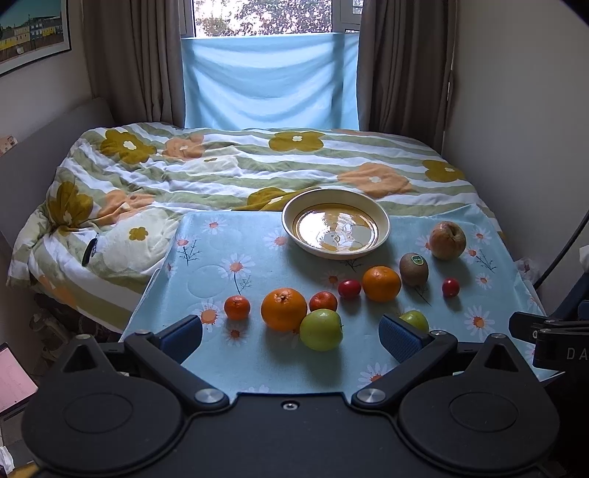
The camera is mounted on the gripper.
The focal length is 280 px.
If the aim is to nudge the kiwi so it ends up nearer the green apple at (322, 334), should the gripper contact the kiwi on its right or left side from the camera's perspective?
Right

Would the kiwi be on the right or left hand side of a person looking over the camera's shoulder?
Right

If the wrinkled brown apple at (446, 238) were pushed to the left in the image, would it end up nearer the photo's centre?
Yes

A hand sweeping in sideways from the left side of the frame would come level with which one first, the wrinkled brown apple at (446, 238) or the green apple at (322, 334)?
The green apple

